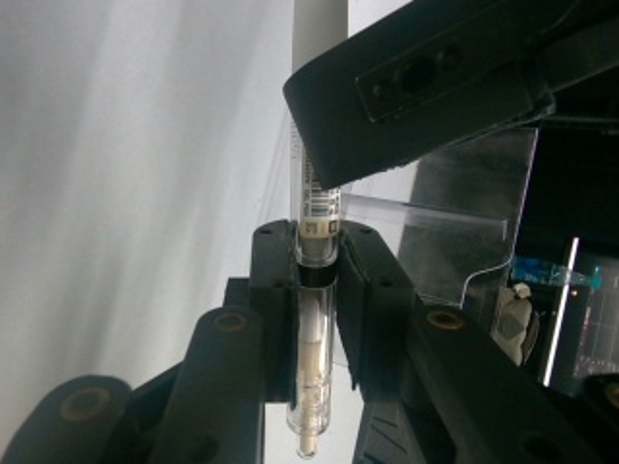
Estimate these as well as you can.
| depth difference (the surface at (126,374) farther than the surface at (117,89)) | 2.3 cm |
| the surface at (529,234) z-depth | 164.0 cm |
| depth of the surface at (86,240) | 11.1 cm |
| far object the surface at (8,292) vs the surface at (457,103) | The surface at (8,292) |
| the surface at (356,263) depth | 8.2 cm |
